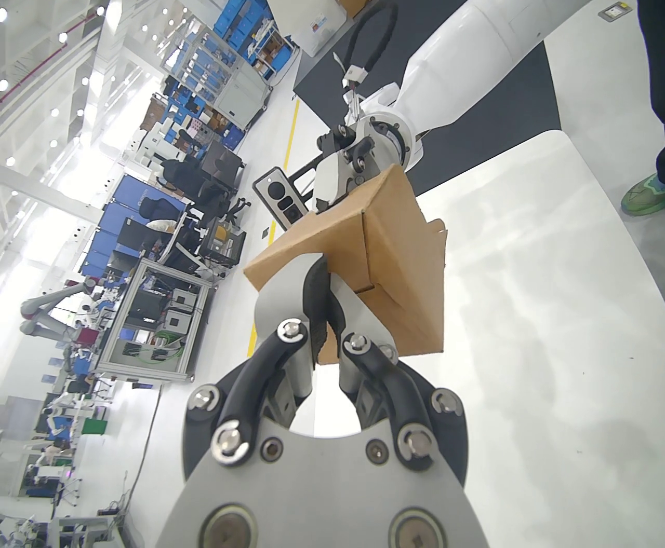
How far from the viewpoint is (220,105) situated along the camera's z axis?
498.1 cm

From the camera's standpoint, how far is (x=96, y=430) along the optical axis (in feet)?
15.84

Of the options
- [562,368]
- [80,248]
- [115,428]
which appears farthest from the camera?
[80,248]

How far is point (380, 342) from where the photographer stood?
3.55 inches

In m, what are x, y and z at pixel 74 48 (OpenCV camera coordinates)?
(-5.207, -4.773, 4.383)

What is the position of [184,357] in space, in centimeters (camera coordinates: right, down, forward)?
(-157.0, 89.6, 272.7)

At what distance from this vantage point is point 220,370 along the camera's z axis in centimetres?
236.2

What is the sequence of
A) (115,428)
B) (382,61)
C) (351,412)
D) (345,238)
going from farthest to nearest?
(115,428)
(382,61)
(351,412)
(345,238)

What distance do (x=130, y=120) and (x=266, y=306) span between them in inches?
327.30

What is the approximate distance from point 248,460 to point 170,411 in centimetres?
369.1

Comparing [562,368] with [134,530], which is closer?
[562,368]

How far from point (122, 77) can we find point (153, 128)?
350.5 cm

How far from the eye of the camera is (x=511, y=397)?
1.099 ft

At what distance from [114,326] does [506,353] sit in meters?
3.19

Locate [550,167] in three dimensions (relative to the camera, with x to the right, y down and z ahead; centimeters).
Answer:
(38.6, -18.8, 39.6)

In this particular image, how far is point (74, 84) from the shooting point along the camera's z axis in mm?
4883

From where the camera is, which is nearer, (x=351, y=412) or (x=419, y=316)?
(x=419, y=316)

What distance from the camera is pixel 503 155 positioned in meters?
0.47

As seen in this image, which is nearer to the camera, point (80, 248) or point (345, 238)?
point (345, 238)

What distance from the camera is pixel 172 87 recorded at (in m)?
5.30

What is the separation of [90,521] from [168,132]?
550.6 centimetres

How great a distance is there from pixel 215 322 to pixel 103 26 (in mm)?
6973

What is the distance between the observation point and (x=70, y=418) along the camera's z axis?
513.6 cm
